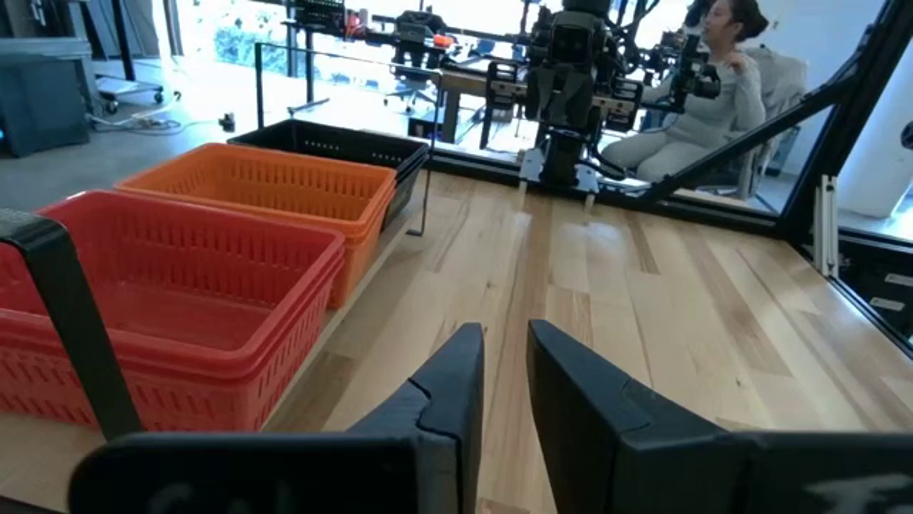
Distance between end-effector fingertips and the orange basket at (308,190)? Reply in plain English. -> The orange basket at (308,190) lies roughly 11.9 inches from the fingertips.
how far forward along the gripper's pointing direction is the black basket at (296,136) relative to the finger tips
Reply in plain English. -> Projected onto the approach axis, the distance from the fingertips to the black basket at (296,136) comes to 15.6 inches.
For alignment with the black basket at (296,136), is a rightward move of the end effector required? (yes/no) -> No.
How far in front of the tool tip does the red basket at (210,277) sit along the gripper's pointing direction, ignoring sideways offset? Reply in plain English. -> To be level with the red basket at (210,277), the gripper must still advance 6.7 inches.
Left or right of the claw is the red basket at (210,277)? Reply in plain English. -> Relative to my fingers, the red basket at (210,277) is on my left.
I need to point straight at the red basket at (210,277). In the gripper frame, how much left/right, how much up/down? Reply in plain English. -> To line the gripper up with the red basket at (210,277) in its own frame, it should move 6.6 inches to the left and 2.1 inches down.
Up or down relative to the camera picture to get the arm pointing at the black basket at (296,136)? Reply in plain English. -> To line up on the black basket at (296,136), the camera view shows the gripper should go up.
